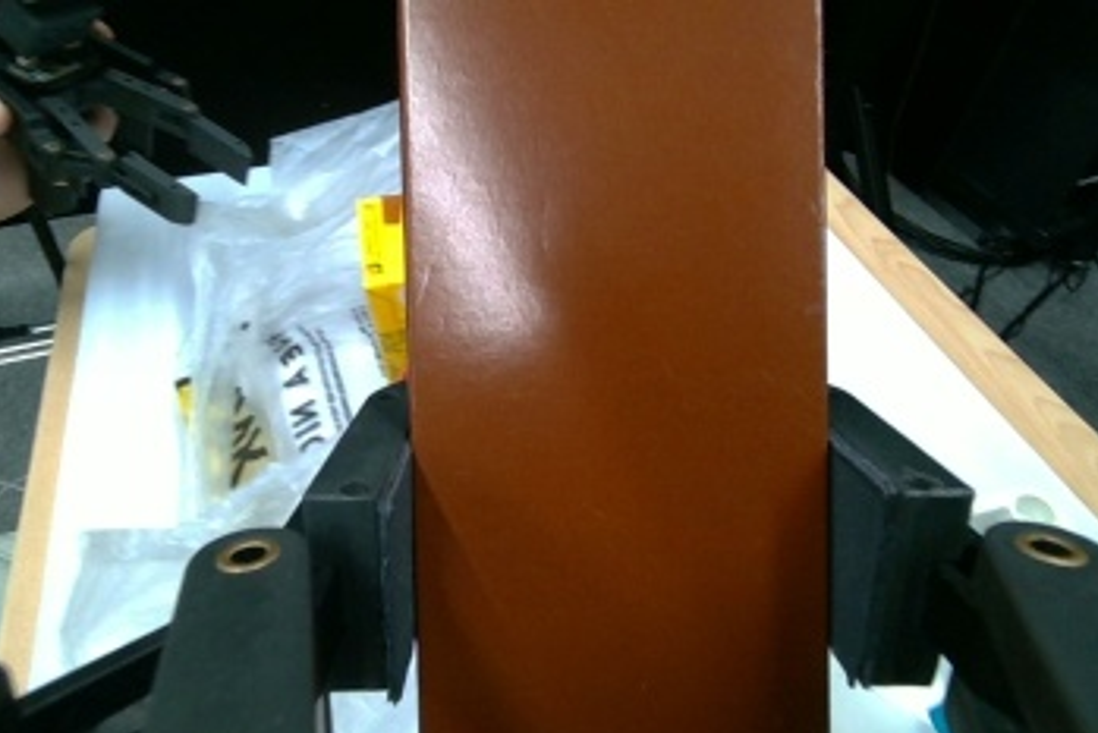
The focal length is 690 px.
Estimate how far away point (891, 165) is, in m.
1.507
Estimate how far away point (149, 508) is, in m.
0.344
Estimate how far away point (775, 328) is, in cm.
8.1
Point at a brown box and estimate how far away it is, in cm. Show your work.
Pixel: (618, 379)
Opposite edges: (410, 379), (822, 375)
Size in pixels = sqrt((822 - 410)**2 + (379 - 375)**2) = 412 px
True size ~ 4.9 cm
Depth = focal length * true size / size in pixels = 690 * 4.9 / 412 = 8.2 cm
